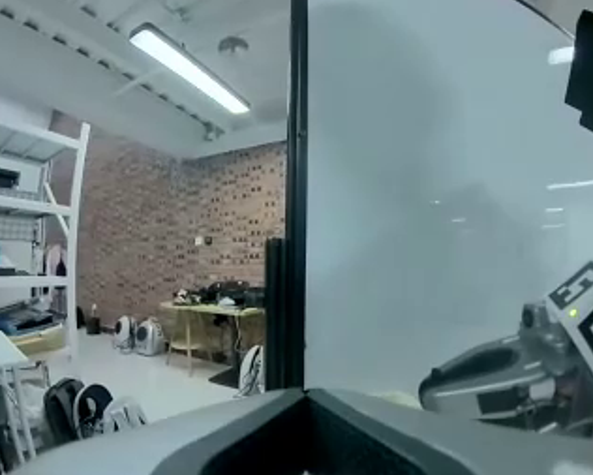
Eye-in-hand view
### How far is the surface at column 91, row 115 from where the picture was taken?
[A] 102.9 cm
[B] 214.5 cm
B

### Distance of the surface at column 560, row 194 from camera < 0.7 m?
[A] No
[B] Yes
B

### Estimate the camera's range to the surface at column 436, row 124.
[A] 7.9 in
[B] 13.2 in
B

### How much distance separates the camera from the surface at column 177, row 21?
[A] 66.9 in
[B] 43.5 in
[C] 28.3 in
A

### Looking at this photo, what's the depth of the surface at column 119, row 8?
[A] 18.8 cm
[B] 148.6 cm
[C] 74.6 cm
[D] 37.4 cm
B

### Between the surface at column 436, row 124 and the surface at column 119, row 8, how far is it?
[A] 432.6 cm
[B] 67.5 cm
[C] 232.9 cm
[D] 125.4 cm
C

